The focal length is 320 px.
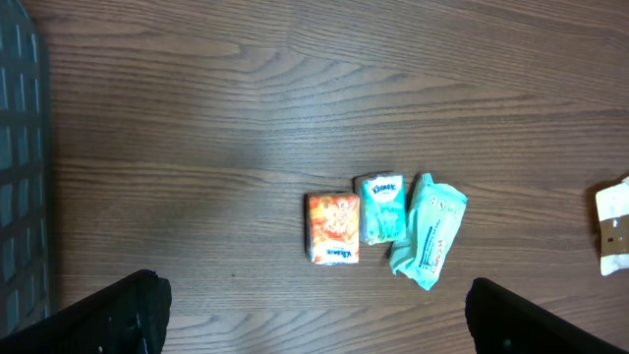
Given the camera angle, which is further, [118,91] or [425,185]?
[425,185]

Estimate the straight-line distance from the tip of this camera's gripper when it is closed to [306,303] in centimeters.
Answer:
29.7

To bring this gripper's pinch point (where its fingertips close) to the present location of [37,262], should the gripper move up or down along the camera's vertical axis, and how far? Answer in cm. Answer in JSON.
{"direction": "down", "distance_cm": 3.3}

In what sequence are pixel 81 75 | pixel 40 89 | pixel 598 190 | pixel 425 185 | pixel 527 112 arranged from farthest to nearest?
pixel 598 190, pixel 527 112, pixel 425 185, pixel 81 75, pixel 40 89

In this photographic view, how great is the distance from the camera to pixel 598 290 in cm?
49.5

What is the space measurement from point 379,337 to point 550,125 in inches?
14.19

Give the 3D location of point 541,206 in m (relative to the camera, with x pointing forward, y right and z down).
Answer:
(0.440, 0.312, 0.040)

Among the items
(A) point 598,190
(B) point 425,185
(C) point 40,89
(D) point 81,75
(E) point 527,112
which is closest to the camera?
(C) point 40,89

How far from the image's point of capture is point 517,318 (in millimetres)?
73

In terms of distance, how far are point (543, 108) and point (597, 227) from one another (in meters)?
0.214

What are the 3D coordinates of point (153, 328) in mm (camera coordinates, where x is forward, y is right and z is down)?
(92, -48, 44)

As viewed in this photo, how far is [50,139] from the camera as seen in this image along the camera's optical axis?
0.909 ft

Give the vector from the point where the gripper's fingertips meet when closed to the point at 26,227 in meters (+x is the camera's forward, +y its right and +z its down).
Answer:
(0.133, -0.209, 0.002)

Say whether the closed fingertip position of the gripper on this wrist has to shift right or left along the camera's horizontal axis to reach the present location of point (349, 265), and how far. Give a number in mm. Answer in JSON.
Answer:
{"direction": "right", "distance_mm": 40}

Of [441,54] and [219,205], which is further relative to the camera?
[441,54]

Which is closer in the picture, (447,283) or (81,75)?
(81,75)

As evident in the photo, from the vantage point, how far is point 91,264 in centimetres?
30.5

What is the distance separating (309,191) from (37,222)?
0.773 feet

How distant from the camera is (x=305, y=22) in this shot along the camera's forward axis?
1.058ft

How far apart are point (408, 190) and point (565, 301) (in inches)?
13.15

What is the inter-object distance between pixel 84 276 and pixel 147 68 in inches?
8.22

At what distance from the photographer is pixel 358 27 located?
33.8cm

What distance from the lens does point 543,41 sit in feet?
1.317

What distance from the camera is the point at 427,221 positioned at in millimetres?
367

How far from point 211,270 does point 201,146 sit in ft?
0.431

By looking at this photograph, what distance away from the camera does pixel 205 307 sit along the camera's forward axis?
34.1 cm

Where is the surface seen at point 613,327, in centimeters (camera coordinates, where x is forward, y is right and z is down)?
(51.6, 48.4, 24.4)
